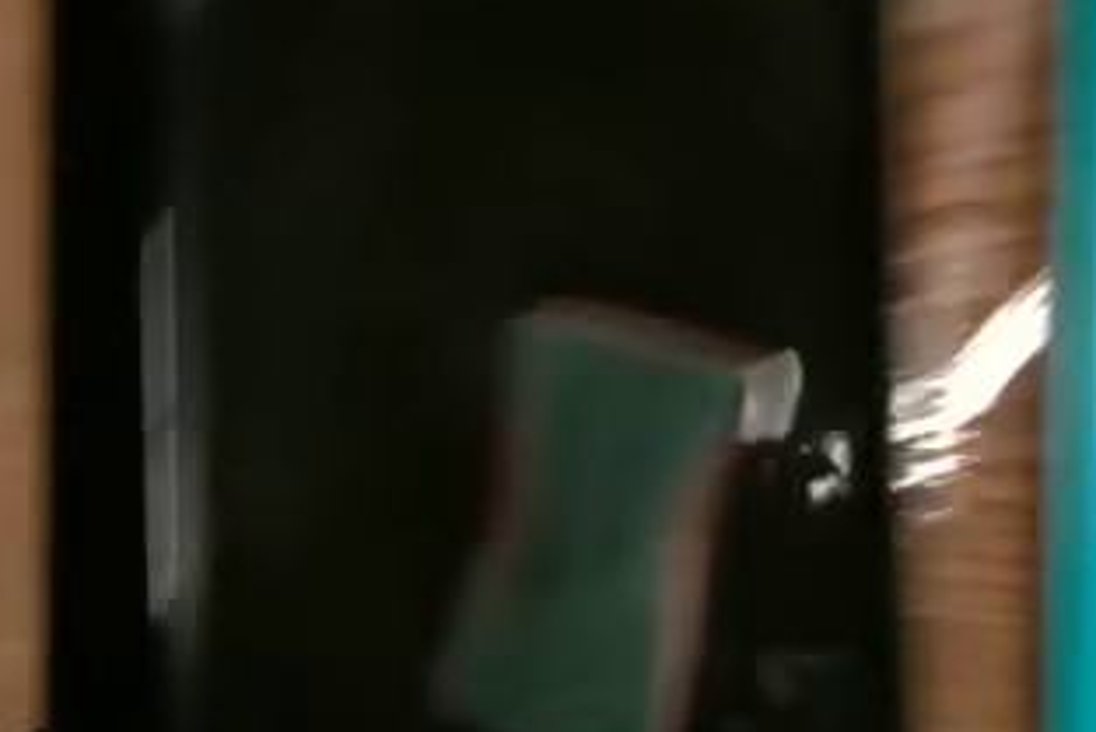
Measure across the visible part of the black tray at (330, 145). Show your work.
Actual size ≈ 18.8 cm
Edge pixels: (54, 416), (883, 388)
Size in pixels = √((883 − 54)² + (416 − 388)²) = 829 px
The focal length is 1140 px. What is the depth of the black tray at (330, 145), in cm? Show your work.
Depth = focal length × actual size / size in pixels = 1140 × 18.8 / 829 = 25.9 cm
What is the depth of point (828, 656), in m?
0.264
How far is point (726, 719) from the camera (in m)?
0.266
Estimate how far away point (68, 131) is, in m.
0.256
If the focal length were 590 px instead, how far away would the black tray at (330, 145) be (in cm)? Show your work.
Depth = focal length × actual size / size in pixels = 590 × 18.8 / 829 = 13.4 cm
